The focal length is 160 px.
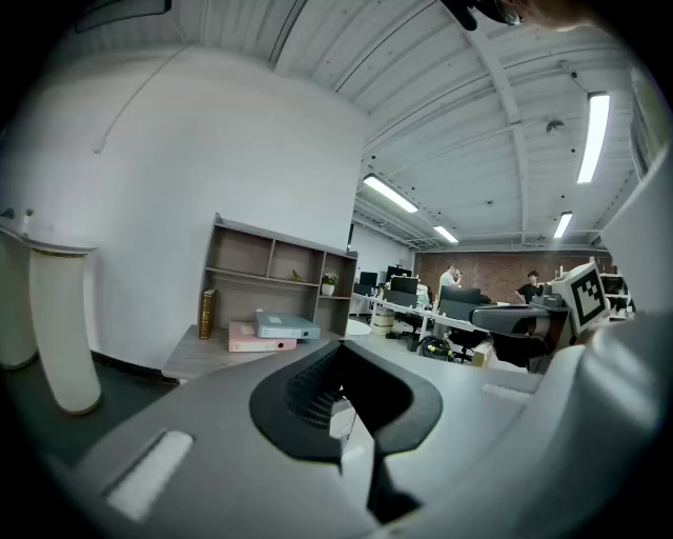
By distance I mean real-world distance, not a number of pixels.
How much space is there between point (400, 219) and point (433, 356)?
3.29 m

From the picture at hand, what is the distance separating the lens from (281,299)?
0.94m

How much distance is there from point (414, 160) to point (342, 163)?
4.965 ft

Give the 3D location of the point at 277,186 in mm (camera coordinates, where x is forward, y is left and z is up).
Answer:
(896, 387, 498)

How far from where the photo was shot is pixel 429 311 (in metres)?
2.42

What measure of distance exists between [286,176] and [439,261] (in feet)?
18.72

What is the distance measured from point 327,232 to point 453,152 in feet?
6.95

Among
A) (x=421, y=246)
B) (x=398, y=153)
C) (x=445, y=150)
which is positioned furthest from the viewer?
(x=421, y=246)

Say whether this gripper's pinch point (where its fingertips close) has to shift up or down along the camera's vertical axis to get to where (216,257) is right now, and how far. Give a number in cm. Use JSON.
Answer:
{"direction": "up", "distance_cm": 10.1}

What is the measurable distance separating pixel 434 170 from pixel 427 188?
54.4 centimetres

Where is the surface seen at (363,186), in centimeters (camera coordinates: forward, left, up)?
(271.3, -44.8, 145.9)

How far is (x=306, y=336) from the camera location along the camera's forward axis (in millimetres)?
773

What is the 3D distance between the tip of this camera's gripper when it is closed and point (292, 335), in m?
0.73

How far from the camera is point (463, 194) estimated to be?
7.758 ft

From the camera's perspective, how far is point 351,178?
1.21 meters

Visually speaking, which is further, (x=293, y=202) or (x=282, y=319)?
(x=293, y=202)

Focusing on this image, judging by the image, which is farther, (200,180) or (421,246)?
(421,246)

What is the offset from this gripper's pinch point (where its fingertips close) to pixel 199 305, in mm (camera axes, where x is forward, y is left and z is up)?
(462, 642, -127)

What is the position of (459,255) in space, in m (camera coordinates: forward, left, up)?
(4.586, -4.039, 0.369)

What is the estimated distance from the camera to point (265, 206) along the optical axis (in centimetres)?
86.7

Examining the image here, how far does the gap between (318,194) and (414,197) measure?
105.40 inches

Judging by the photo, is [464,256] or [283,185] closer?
[283,185]

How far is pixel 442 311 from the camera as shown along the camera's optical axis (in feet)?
7.11

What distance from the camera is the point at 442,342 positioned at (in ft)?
6.35

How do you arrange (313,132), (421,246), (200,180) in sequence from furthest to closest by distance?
(421,246) > (313,132) > (200,180)

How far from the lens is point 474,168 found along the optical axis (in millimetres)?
1694

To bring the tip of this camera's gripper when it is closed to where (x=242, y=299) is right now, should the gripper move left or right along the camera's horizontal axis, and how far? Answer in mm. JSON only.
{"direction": "left", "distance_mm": 556}
